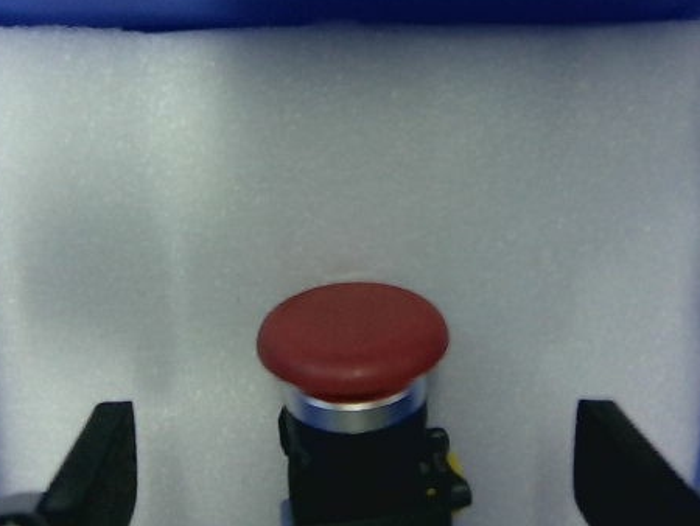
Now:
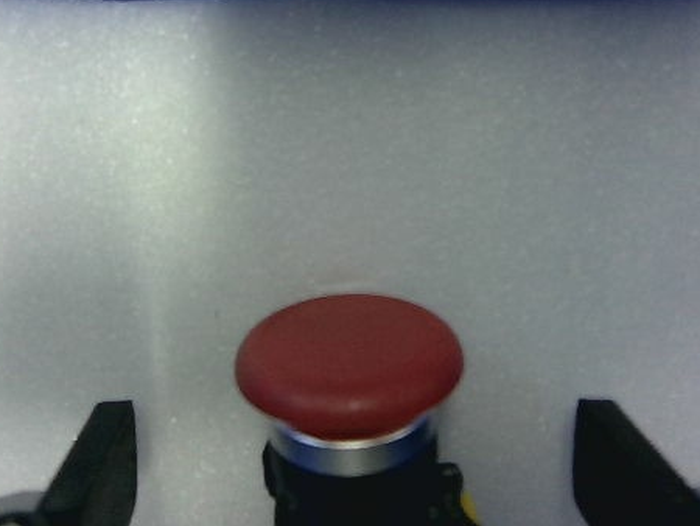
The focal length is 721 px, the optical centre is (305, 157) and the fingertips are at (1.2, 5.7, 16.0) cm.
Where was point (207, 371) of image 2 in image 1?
[229, 350]
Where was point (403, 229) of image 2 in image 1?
[398, 226]
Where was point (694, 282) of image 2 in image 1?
[648, 270]
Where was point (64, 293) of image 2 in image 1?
[106, 282]
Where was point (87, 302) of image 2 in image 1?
[126, 290]
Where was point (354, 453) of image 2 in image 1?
[357, 414]
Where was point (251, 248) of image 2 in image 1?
[267, 243]
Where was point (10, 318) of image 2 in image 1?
[59, 304]
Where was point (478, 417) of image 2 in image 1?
[462, 389]
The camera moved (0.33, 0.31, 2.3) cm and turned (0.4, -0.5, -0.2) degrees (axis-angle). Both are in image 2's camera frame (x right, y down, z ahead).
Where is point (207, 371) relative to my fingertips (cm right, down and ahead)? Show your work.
Same point in image 1: (229, 350)
Lens distortion: small
Corrected for the turn = (229, 350) rotated by (-0.4, 0.5, 0.2) degrees = (235, 355)
Parallax in x = 235 - 207 = 28 px
Pixels from centre = 235 - 305 = -70 px
Depth = (focal length * move right - pixels from centre * move ahead) / parallax = (721 * 0.33 - (-70) * 2.3) / 28 = (237.93 - (-161)) / 28 = 398.93 / 28 = 14.2 cm
Right of the camera = (x - centre x) * depth / focal length = (207 - 305) * 14.2 / 721 = -1.9 cm
Down from the camera = (y - centre y) * depth / focal length = (371 - 157) * 14.2 / 721 = 4.2 cm
Offset = (right, down, depth) - fingertips = (-1.9, 4.2, 14.2) - (1.2, 5.7, 16.0) = (-3.1, -1.5, -1.8) cm
Between the fingers? maybe
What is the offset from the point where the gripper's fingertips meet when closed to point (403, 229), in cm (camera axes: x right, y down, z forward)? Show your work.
Same point in image 1: (398, 226)
Lens distortion: small
Corrected for the turn = (398, 226) rotated by (-0.4, 0.5, 0.2) degrees = (404, 232)
Parallax in y = 232 - 229 = 3 px, too small to triangulate
Depth by eye: about 14.1 cm
Right of the camera = (x - centre x) * depth / focal length = (403 - 305) * 14.1 / 721 = 1.9 cm
Down from the camera = (y - centre y) * depth / focal length = (229 - 157) * 14.1 / 721 = 1.4 cm
Offset = (right, down, depth) - fingertips = (1.9, 1.4, 14.1) - (1.2, 5.7, 16.0) = (0.7, -4.3, -1.9) cm
Between the fingers? no
